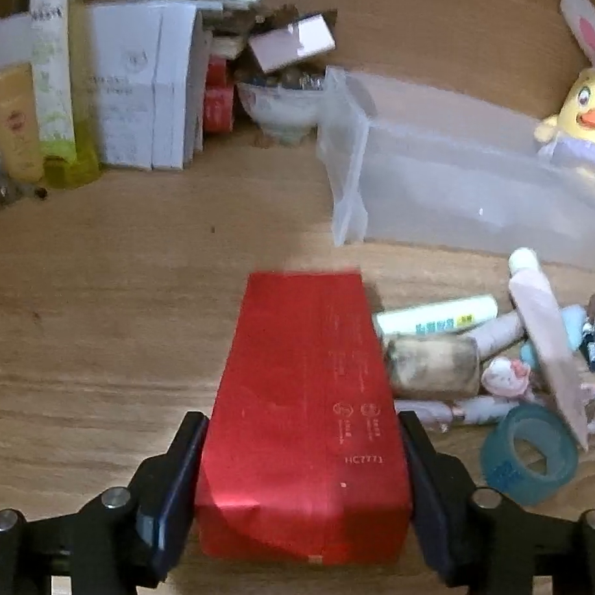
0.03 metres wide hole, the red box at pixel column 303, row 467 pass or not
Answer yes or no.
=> no
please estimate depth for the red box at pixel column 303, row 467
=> 9.3 centimetres
